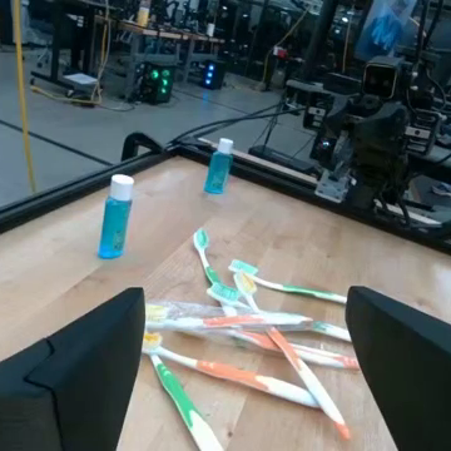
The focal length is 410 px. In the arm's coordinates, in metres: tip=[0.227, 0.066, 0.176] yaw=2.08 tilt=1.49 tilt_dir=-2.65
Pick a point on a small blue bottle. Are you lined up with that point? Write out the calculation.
Small blue bottle: at (120, 194)
Going straight down, the gripper lands: below the image
Offset right in the image ≈ -0.077 m
Offset up in the image ≈ 0.299 m
Image right, in the arm's axes = (cos(yaw), sin(yaw)) = (cos(2.08), sin(2.08)) = (-0.487, 0.873)
Image up, in the arm's axes = (-sin(yaw), cos(yaw)) = (-0.873, -0.487)
Move = offset right * image right + offset up * image up = -0.077 * (-0.487, 0.873) + 0.299 * (-0.873, -0.487) = (-0.224, -0.213) m
Goal = tip + move = (0.227, 0.066) + (-0.224, -0.213) = (0.003, -0.147) m
Length of the move = sqrt((-0.224)^2 + (-0.213)^2) = 0.309 m
Lined up (within 0.02 m)? 0.309 >= 0.02, so no
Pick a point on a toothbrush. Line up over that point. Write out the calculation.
Toothbrush: at (268, 383)
Going straight down, the gripper lands: below the image
Offset right in the image ≈ 0.082 m
Offset up in the image ≈ 0.153 m
Image right, in the arm's axes = (cos(yaw), sin(yaw)) = (cos(2.08), sin(2.08)) = (-0.487, 0.873)
Image up, in the arm's axes = (-sin(yaw), cos(yaw)) = (-0.873, -0.487)
Move = offset right * image right + offset up * image up = 0.082 * (-0.487, 0.873) + 0.153 * (-0.873, -0.487) = (-0.174, -0.003) m
Goal = tip + move = (0.227, 0.066) + (-0.174, -0.003) = (0.053, 0.063) m
Length of the move = sqrt((-0.174)^2 + (-0.003)^2) = 0.174 m
Lined up to begin with (within 0.02 m)? 0.174 >= 0.02, so no
